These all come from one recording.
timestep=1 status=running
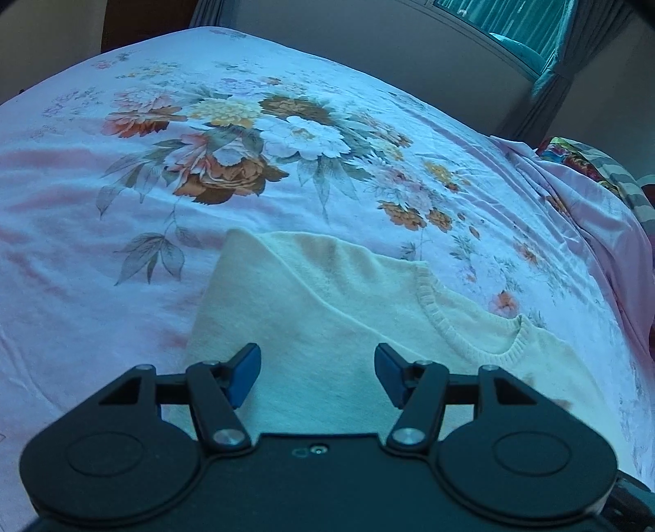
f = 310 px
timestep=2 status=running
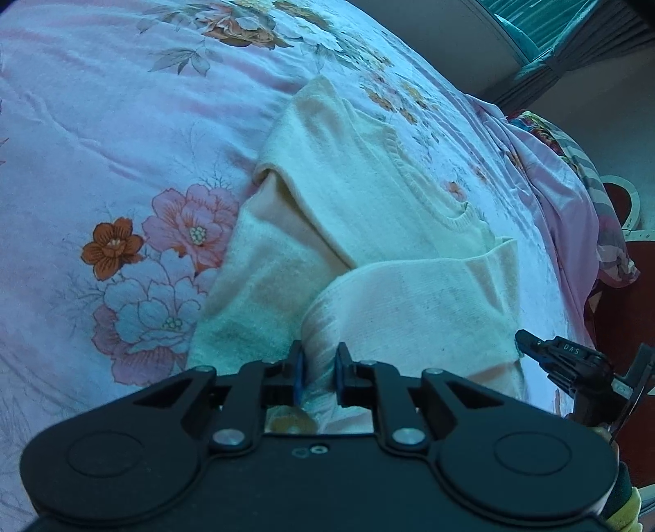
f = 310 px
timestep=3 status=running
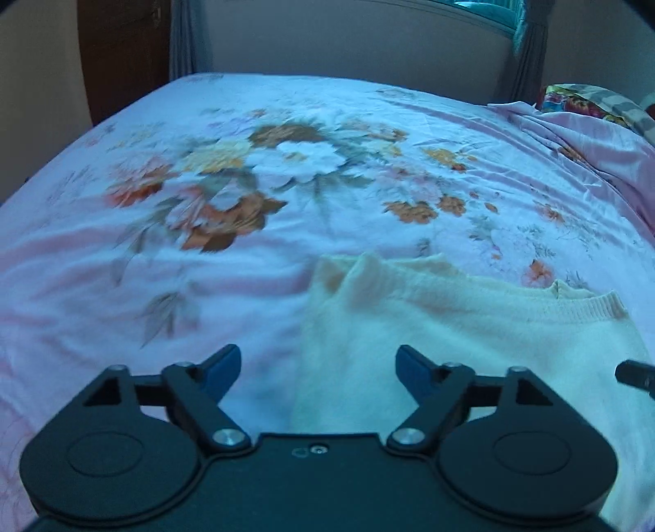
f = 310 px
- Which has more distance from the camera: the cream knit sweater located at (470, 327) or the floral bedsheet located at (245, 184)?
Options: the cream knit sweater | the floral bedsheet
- the floral bedsheet
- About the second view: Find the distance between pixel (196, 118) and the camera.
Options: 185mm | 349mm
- 185mm
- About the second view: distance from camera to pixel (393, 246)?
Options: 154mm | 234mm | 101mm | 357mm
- 234mm
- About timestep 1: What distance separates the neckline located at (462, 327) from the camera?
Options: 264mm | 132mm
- 264mm
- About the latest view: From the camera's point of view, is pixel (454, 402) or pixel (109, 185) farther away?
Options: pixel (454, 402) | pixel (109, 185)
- pixel (109, 185)
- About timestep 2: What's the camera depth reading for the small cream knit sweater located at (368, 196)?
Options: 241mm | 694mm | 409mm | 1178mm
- 241mm
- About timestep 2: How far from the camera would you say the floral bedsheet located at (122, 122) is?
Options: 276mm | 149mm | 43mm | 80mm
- 149mm
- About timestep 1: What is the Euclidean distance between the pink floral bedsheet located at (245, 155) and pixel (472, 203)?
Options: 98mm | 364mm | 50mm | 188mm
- 364mm
